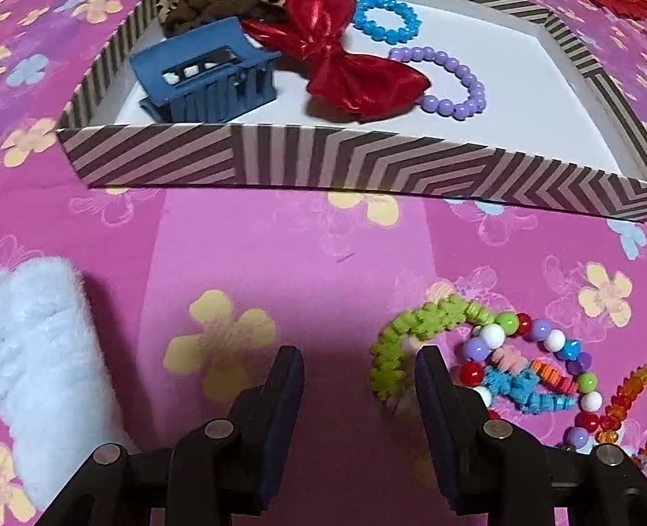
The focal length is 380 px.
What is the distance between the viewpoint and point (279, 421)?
0.087m

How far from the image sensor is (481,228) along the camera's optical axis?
0.168m

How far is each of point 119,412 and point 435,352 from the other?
0.325ft

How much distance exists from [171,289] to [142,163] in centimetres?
5.4

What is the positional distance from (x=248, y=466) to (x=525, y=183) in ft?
0.523

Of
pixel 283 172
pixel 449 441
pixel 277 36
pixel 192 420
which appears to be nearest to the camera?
pixel 449 441

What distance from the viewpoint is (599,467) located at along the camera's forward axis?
56mm

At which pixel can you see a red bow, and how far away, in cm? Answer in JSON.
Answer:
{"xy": [346, 60], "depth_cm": 18.4}

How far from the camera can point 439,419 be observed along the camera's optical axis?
0.280 feet

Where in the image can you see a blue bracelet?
[386, 18]

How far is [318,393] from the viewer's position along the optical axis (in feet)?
0.418

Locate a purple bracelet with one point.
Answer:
[451, 81]

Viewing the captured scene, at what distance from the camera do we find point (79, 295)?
0.102 metres

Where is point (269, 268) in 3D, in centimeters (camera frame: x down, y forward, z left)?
(0.2, 14.8, 2.1)

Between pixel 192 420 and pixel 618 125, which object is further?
pixel 618 125

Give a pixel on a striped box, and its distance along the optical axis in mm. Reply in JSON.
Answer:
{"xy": [361, 168], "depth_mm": 151}

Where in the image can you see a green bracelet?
(423,323)

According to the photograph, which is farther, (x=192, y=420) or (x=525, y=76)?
(x=525, y=76)

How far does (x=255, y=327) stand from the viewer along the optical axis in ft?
0.447

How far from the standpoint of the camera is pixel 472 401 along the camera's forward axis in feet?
0.290

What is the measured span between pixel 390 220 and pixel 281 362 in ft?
0.273

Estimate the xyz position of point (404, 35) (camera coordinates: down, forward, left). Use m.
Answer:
(-0.160, 0.230, -0.053)
